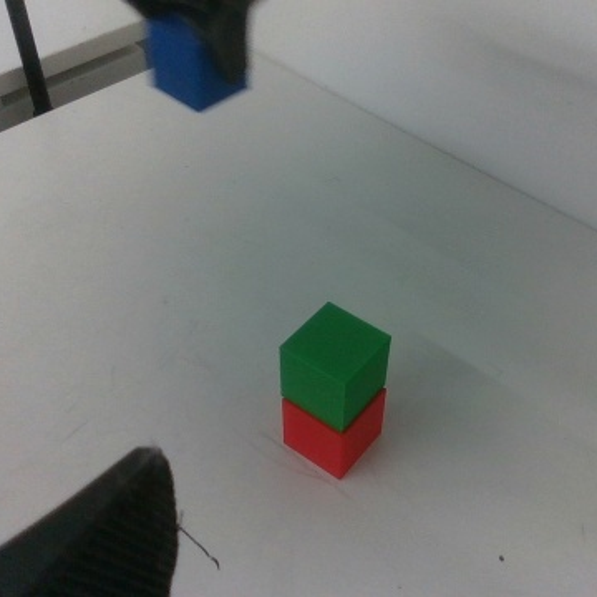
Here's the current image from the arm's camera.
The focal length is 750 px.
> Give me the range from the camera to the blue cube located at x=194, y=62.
0.481 m
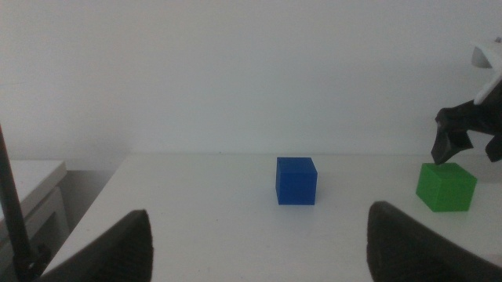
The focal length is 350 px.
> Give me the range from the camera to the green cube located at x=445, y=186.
0.468 m
